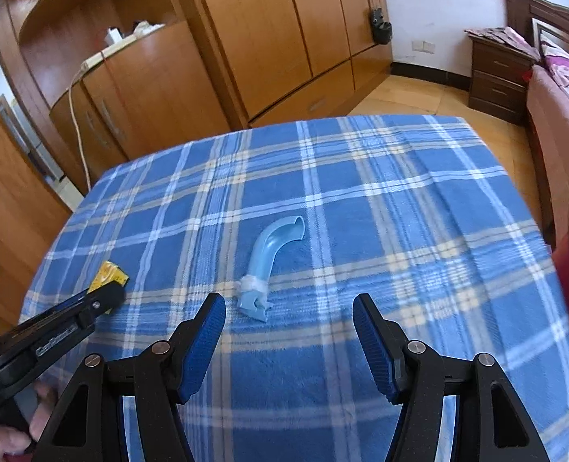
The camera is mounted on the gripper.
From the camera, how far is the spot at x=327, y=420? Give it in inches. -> 4.0 inches.
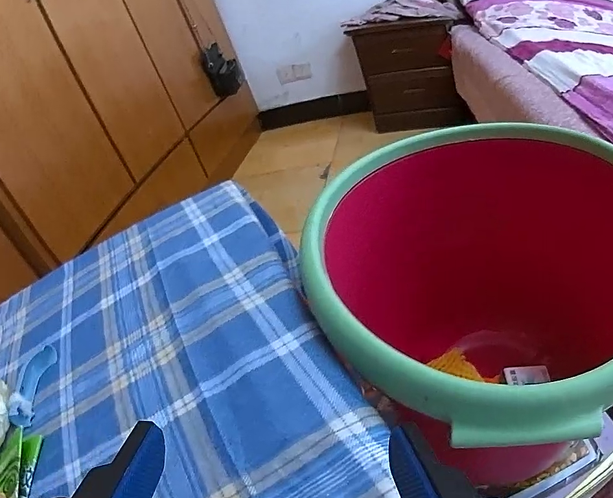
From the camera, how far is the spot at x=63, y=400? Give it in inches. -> 9.2 inches.
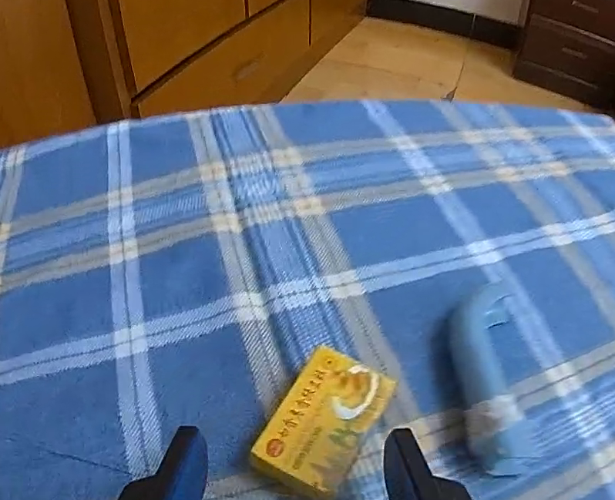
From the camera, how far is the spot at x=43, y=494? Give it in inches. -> 4.7 inches.
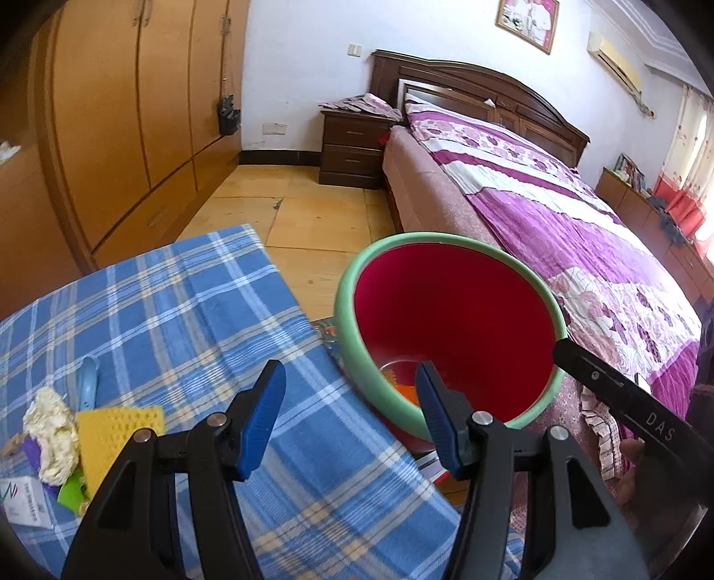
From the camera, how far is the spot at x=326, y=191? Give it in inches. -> 65.4 inches.
